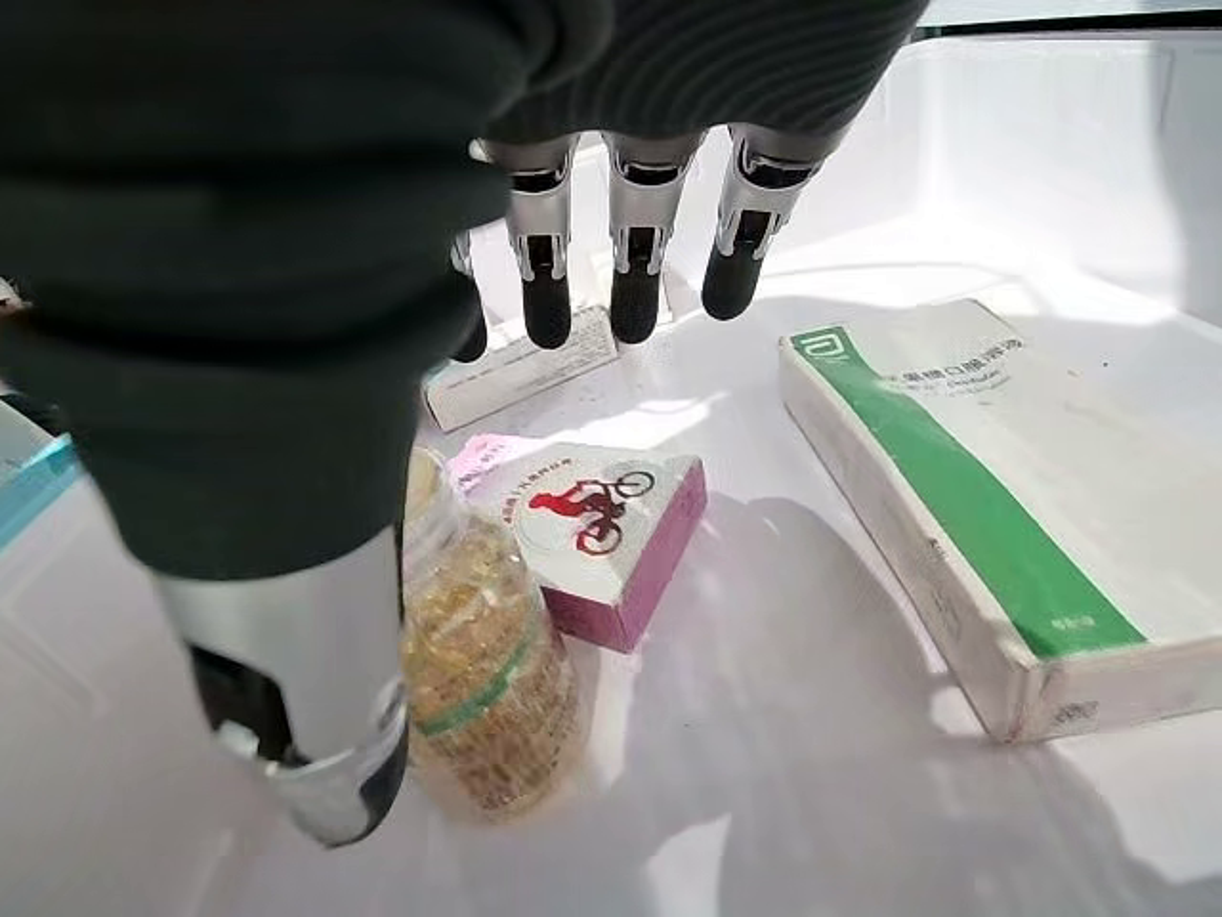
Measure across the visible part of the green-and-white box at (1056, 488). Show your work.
Actual size ~ 9.2 cm
Edge pixels: (904, 584), (1153, 428)
Apparent size = sqrt((1153 - 904)**2 + (584 - 428)**2) = 294 px
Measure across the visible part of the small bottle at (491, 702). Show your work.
Actual size ~ 8.1 cm
Edge pixels: (478, 512), (500, 819)
Apparent size = sqrt((500 - 478)**2 + (819 - 512)**2) = 308 px
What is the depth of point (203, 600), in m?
0.06
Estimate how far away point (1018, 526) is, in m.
0.15
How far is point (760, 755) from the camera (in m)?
0.15
